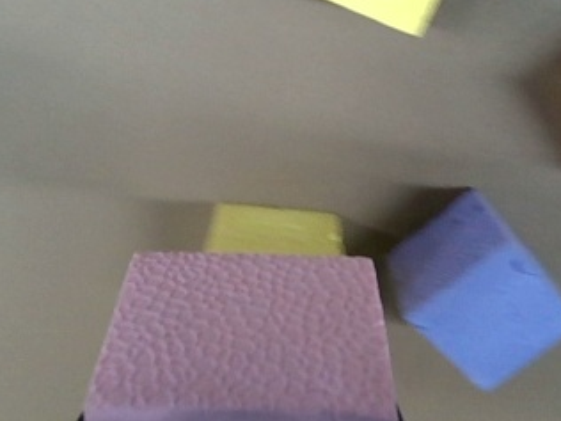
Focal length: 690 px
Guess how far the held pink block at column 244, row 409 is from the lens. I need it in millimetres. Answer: 124 millimeters
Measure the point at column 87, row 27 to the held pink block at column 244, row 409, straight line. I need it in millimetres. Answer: 250 millimeters
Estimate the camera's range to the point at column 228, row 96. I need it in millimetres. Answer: 340 millimeters
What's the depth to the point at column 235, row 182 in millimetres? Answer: 360 millimeters
